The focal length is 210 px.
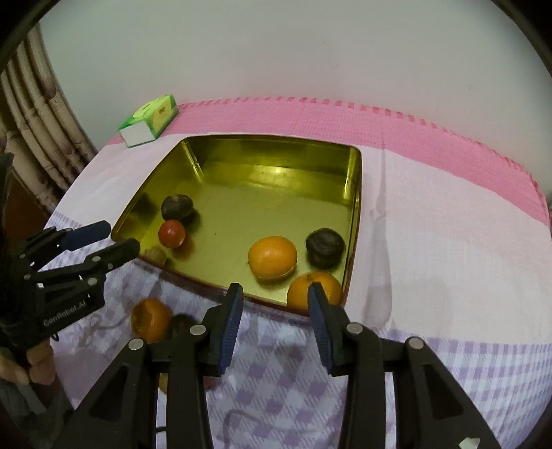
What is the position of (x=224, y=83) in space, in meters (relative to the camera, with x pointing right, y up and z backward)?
(-0.126, 0.352, -0.399)

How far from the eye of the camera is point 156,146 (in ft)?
1.174

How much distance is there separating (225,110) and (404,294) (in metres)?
0.458

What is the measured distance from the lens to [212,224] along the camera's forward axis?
230 mm

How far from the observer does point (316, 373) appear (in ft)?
0.462

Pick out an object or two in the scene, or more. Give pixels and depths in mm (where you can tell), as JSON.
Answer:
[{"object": "gold tin", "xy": [355, 221]}, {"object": "red fruit", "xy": [171, 233], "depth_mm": 197}]

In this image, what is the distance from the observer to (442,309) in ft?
0.492

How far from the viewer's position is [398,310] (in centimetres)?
15.8

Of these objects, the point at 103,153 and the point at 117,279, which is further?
the point at 103,153

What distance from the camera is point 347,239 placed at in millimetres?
201

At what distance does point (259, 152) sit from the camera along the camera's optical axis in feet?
0.833

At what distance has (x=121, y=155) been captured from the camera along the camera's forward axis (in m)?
0.372

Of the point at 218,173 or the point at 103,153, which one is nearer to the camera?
the point at 218,173

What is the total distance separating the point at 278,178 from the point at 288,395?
231 millimetres

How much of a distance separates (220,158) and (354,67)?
31.1 cm

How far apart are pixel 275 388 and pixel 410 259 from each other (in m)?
0.170

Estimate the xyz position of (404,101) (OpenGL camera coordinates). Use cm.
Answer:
(25.4, 26.3, -31.2)

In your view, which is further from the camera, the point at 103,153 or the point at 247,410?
the point at 103,153
